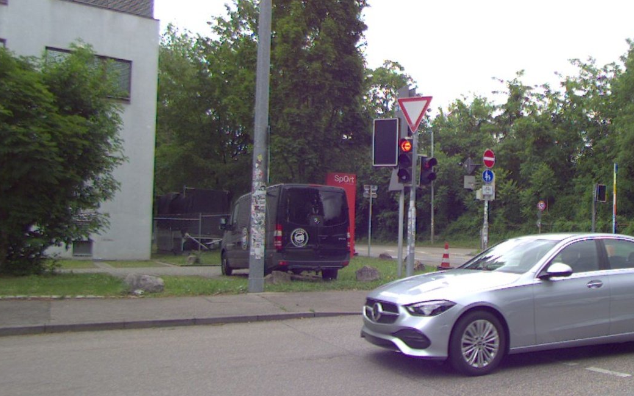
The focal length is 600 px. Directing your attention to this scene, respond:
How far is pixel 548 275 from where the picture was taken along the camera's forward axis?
20.9 feet

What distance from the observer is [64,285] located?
11902 mm

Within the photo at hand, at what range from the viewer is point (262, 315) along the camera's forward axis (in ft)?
32.9

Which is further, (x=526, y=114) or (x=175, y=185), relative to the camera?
(x=526, y=114)

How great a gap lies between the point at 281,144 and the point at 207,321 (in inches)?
545

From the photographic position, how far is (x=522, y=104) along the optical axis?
45693mm

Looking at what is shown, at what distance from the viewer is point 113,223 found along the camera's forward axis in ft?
93.0

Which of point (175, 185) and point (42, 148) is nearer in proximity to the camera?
point (42, 148)

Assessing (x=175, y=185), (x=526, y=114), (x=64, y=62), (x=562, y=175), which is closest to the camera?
(x=64, y=62)

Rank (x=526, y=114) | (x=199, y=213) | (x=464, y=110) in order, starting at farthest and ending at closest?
1. (x=464, y=110)
2. (x=526, y=114)
3. (x=199, y=213)

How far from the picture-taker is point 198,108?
36.0 metres

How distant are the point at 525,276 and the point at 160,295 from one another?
714cm

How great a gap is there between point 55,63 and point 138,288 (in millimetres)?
5929

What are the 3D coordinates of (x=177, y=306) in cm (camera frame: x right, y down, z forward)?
(-223, 171, 1014)

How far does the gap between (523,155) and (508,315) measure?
43772mm

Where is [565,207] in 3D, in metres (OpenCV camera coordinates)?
(19.10, 0.64, 44.01)

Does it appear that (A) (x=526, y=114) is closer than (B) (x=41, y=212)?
No

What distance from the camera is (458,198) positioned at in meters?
59.6

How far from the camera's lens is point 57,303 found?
33.6 feet

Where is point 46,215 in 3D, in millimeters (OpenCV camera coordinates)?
(-6356, 410, 15314)

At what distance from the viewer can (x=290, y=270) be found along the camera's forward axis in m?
16.7

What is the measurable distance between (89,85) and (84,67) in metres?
0.44

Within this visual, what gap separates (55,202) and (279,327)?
953 cm
